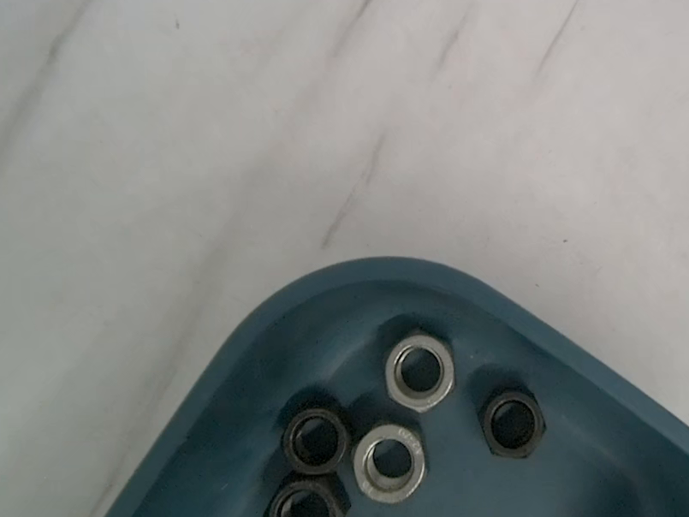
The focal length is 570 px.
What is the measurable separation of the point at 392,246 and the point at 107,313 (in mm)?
101

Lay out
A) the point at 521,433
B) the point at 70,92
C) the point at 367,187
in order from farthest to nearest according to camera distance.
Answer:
the point at 70,92
the point at 367,187
the point at 521,433

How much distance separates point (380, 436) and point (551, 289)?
7.6 cm

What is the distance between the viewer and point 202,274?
0.722ft

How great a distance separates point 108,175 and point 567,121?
0.166 metres

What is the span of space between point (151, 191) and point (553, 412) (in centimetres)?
16.0

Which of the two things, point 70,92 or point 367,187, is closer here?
point 367,187

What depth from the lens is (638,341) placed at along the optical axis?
191 mm

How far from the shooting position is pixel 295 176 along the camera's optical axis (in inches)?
8.53

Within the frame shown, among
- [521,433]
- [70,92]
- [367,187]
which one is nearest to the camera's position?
[521,433]

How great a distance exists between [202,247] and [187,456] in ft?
0.266

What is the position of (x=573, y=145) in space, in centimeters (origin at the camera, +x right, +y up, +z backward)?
(8.5, 3.9, -20.0)

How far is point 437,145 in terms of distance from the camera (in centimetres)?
20.8

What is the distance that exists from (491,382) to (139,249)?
13.2cm

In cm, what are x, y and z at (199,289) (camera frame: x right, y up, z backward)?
(-4.8, -1.0, -22.0)

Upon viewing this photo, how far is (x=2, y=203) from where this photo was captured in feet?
0.765

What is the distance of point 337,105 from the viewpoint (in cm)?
21.6

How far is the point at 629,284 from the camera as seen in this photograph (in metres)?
0.193

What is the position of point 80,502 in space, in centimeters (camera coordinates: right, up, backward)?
(-8.5, -7.7, -22.2)

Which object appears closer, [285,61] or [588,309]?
[588,309]

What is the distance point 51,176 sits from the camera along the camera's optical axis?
0.231 m

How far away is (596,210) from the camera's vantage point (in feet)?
0.645

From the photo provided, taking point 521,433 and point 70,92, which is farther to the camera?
point 70,92
